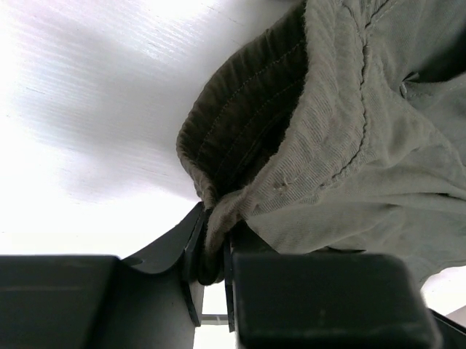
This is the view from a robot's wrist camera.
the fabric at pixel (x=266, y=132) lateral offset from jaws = right: 2.8 cm
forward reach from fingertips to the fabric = 4.8 cm
